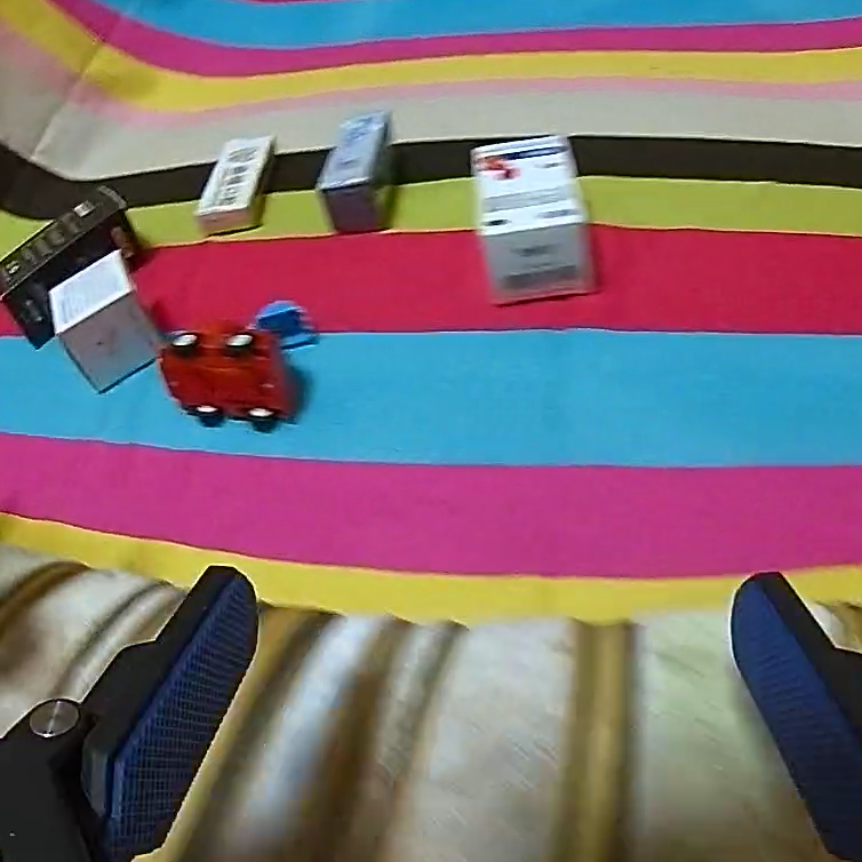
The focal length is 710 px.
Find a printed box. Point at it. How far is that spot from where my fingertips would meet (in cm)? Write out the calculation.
Where the fingertips would meet: pixel (496, 575), depth ≈ 12.9 cm
Printed box: pixel (536, 215), depth ≈ 26.8 cm
Ahead = object depth - fingertip depth = 26.8 - 12.9 = 13.9 cm
Right of the fingertips ≈ 1.7 cm
Down from the fingertips ≈ -10.1 cm
Total distance = √(ahead² + right² + down²) = √(13.9² + 1.7² + (-10.1)²) = 17.3 cm
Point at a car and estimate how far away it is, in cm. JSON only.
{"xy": [230, 376], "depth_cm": 25.4}
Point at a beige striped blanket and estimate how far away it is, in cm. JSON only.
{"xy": [456, 791], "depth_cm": 12.1}
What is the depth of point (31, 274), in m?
0.297
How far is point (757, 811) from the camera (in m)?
0.111
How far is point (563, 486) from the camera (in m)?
0.236
